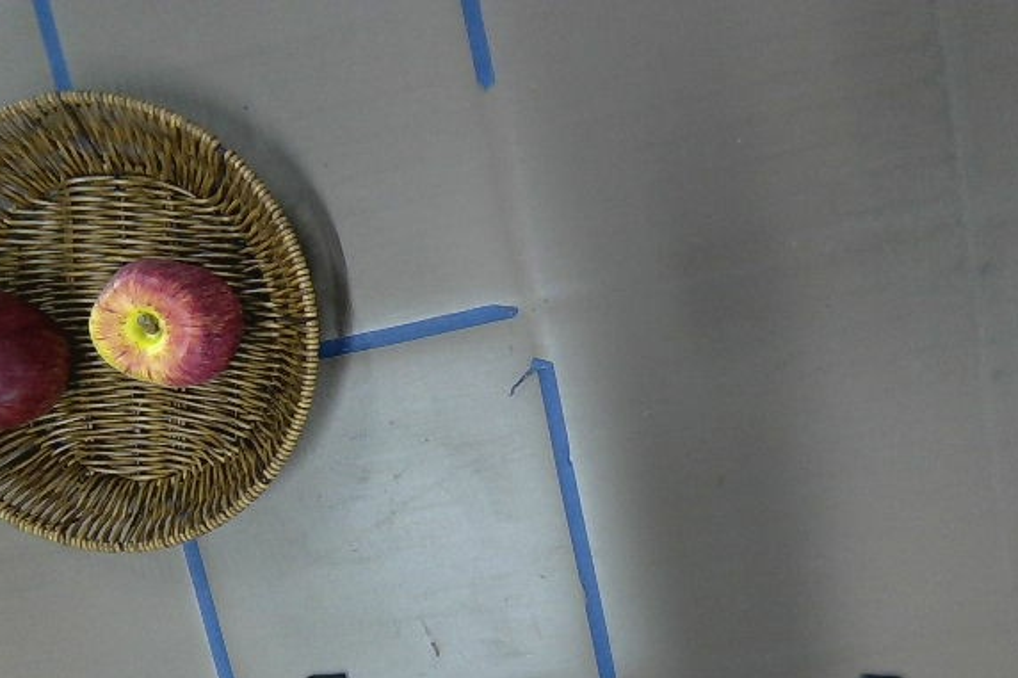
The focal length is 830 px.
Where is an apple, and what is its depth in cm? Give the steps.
Pixel: (166, 319)
Endpoints: (154, 383), (178, 263)
Size in the image = √((178 - 154)² + (383 - 263)²) = 122 px
Actual size ≈ 6.4 cm
Distance from the camera = focal length × actual size / size in the image = 830 × 6.4 / 122 = 43.5 cm
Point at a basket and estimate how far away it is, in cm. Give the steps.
Pixel: (72, 185)
Endpoints: (131, 100), (131, 550)
Size in the image = 550 - 100 = 450 px
Actual size ≈ 24.7 cm
Distance from the camera = focal length × actual size / size in the image = 830 × 24.7 / 450 = 45.6 cm
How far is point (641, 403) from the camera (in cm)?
47.8
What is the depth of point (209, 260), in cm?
48.3
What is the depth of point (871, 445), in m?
0.47
